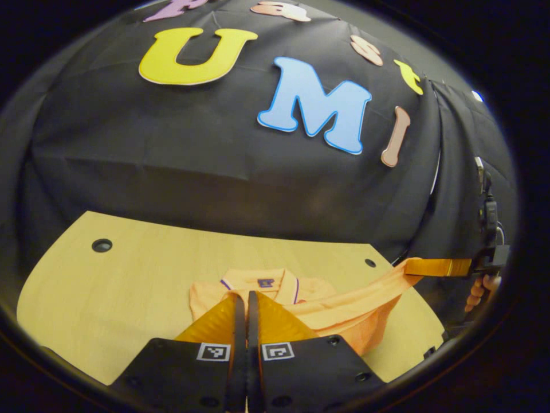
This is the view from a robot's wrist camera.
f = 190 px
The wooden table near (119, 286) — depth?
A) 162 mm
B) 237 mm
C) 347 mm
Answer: B
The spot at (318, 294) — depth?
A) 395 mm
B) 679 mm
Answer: A
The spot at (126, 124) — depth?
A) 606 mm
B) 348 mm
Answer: B
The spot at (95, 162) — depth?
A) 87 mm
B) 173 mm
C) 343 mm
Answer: C
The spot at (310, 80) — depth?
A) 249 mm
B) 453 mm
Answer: B
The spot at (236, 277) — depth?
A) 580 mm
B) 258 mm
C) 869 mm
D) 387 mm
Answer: D
